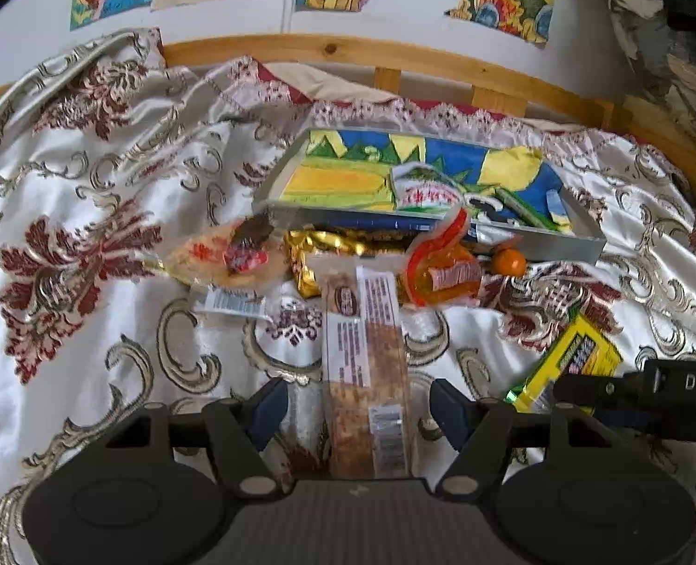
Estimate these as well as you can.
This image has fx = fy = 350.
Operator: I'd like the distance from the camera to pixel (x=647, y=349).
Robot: About 20.3 centimeters from the camera.
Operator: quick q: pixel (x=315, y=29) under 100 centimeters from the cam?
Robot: Yep.
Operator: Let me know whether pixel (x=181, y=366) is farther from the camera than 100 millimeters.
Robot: Yep.
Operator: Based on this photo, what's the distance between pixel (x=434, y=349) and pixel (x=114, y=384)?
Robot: Somewhere around 17.3 centimeters.
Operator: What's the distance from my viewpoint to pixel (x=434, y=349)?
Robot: Roughly 18.6 centimeters.
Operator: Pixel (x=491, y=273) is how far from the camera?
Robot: Estimated at 27.8 centimeters.
